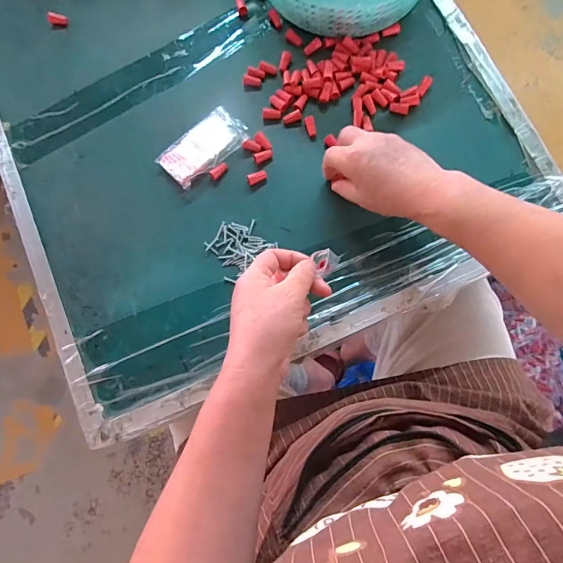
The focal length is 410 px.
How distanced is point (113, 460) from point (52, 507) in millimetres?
198

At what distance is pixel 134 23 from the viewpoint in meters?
0.536

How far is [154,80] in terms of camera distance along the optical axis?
516 mm

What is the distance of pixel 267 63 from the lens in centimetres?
50.7

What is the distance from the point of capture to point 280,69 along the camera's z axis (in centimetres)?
50.9

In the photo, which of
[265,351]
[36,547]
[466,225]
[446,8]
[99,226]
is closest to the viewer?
[265,351]

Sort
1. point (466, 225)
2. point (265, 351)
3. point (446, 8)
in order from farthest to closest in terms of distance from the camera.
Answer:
point (446, 8), point (466, 225), point (265, 351)

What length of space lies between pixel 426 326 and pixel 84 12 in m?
0.626

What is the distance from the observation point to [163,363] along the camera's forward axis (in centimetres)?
44.2

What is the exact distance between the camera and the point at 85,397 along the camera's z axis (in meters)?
0.440

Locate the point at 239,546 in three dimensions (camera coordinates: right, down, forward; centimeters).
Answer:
(-3.0, 18.9, 29.0)

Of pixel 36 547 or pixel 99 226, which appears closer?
pixel 99 226

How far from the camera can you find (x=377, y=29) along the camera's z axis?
492 millimetres

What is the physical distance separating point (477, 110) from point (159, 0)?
43.6cm

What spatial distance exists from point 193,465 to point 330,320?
217mm

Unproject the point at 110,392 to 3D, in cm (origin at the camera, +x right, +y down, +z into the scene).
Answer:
(-18.5, 12.0, 44.0)

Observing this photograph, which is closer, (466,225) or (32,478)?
(466,225)

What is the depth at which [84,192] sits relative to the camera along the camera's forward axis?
0.486 metres

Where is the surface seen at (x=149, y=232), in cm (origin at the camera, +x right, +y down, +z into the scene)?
(-15.4, -5.8, 47.6)

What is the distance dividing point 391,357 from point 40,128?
55.4cm

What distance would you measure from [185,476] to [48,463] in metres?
1.107

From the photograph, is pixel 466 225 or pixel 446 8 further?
pixel 446 8

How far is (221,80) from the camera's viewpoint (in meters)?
0.514
